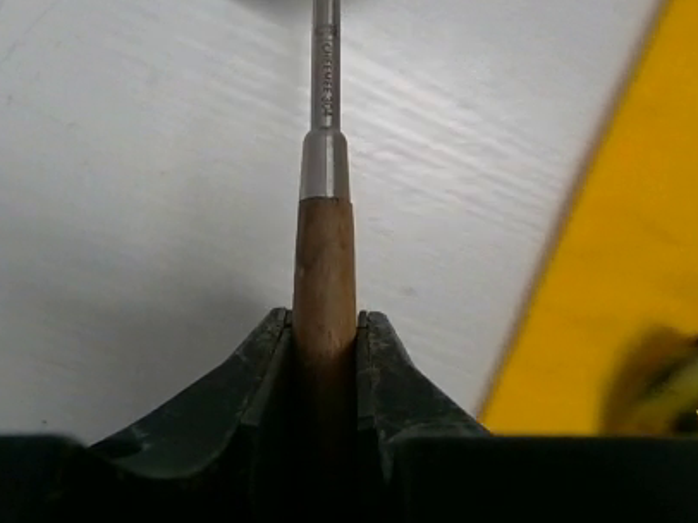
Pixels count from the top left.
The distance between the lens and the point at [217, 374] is 0.106 m.
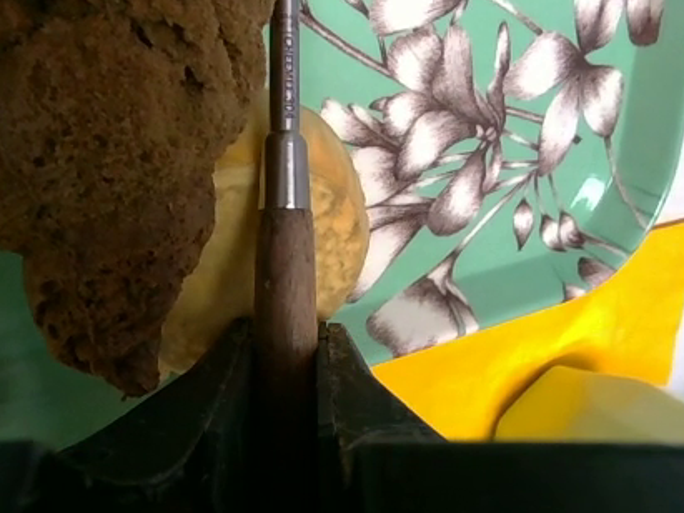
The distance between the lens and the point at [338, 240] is 0.138 m.
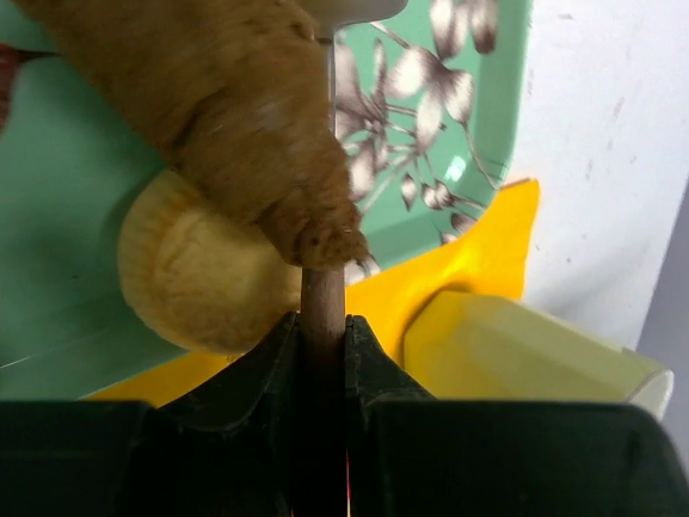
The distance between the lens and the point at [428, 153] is 0.220 m.
